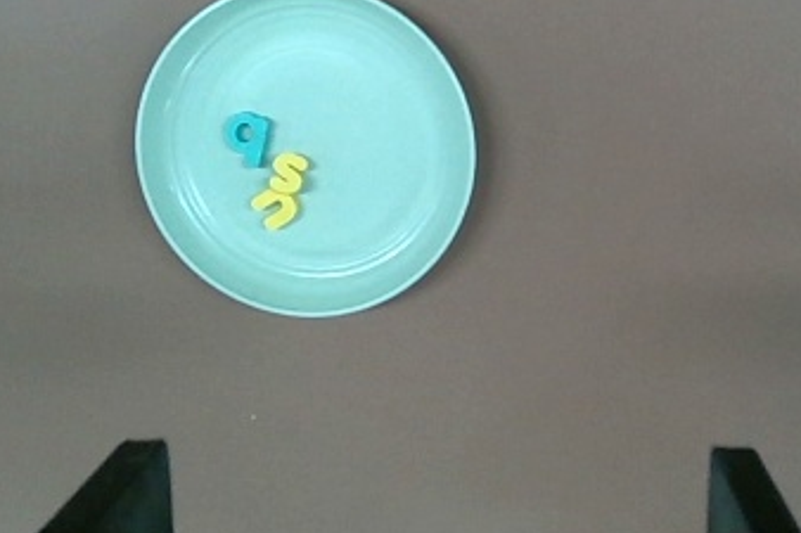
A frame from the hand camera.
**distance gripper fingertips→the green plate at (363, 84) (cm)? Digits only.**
39.7

